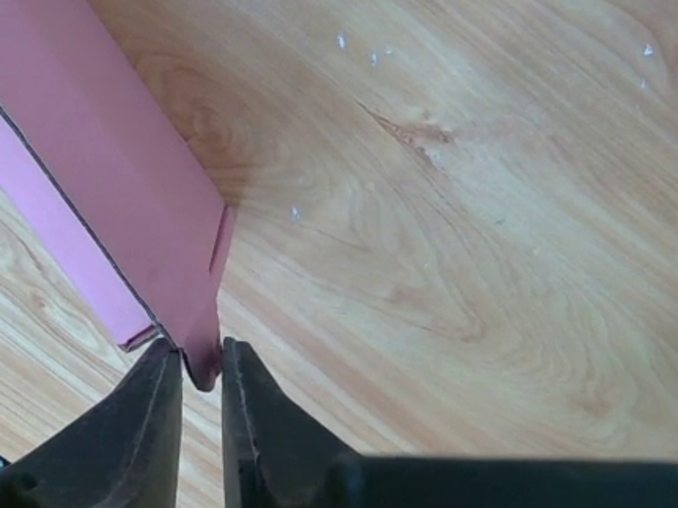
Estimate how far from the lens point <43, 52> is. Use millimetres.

roughly 126 mm

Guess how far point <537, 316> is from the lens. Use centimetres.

roughly 23.3 cm

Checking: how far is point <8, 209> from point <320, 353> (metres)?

roughly 0.121 m

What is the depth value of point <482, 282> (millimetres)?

roughly 229 mm

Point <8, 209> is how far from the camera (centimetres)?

roughly 22.1 cm

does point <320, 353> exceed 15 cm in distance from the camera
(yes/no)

yes

